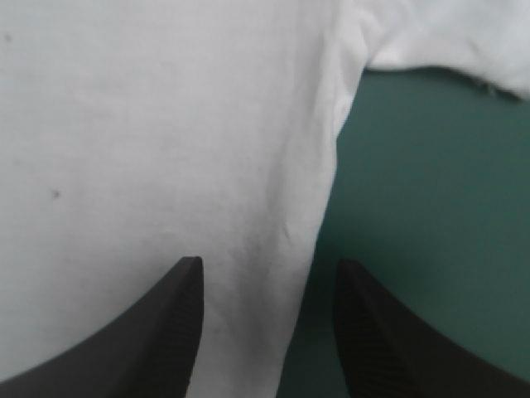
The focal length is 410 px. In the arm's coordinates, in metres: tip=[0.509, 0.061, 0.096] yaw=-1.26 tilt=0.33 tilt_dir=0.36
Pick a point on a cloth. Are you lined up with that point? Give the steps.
Cloth: pixel (170, 128)
Going straight down, the gripper lands at: (268, 274)
Gap right in the image ~ -0.035 m
Gap up in the image ~ 0.048 m
Image right, in the arm's axes = (cos(yaw), sin(yaw)) = (cos(-1.26), sin(-1.26)) = (0.306, -0.952)
Image up, in the arm's axes = (-sin(yaw), cos(yaw)) = (0.952, 0.306)
Move = gap right * image right + gap up * image up = -0.035 * (0.306, -0.952) + 0.048 * (0.952, 0.306) = (0.035, 0.048) m
Goal = tip + move = (0.509, 0.061) + (0.035, 0.048) = (0.544, 0.109) m
Length of the move = sqrt(0.035**2 + 0.048**2) = 0.059 m
Lined up (within 0.02 m)? 0.059 >= 0.02, so no
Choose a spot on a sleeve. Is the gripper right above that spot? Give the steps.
Sleeve: pixel (475, 37)
Going straight down, the gripper lands at: (268, 274)
Gap right in the image ~ 0.066 m
Gap up in the image ~ 0.081 m
Image right, in the arm's axes = (cos(yaw), sin(yaw)) = (cos(-1.26), sin(-1.26)) = (0.306, -0.952)
Image up, in the arm's axes = (-sin(yaw), cos(yaw)) = (0.952, 0.306)
Move = gap right * image right + gap up * image up = 0.066 * (0.306, -0.952) + 0.081 * (0.952, 0.306) = (0.097, -0.038) m
Goal = tip + move = (0.509, 0.061) + (0.097, -0.038) = (0.606, 0.023) m
Length of the move = sqrt(0.097**2 + (-0.038)**2) = 0.104 m
Lined up (within 0.02 m)? 0.104 >= 0.02, so no
